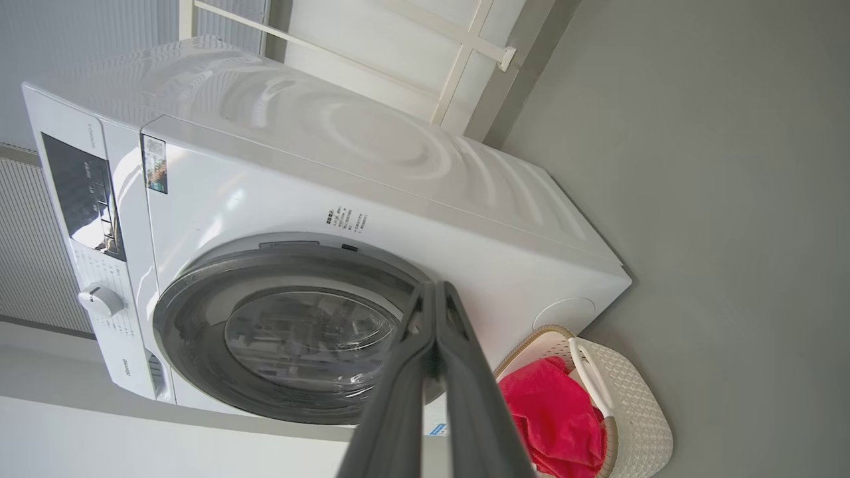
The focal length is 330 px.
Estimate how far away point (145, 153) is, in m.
0.36
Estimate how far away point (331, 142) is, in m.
0.49
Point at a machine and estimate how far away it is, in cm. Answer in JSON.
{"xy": [398, 172], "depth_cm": 50.2}
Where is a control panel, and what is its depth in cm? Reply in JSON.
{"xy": [83, 192], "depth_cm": 39.2}
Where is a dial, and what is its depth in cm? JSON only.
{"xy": [99, 300], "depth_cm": 47.8}
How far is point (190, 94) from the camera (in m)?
0.44
